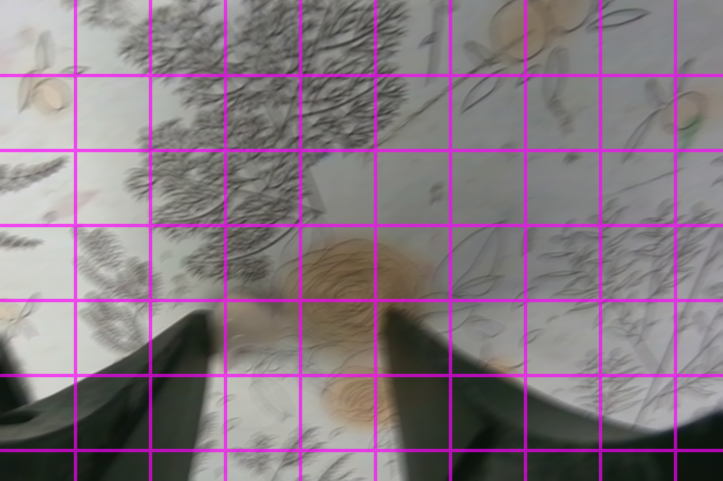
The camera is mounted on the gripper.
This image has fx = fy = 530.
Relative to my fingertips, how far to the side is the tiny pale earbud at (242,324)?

Left by 0.6 inches.

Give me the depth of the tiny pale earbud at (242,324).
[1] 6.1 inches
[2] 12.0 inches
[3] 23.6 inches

1

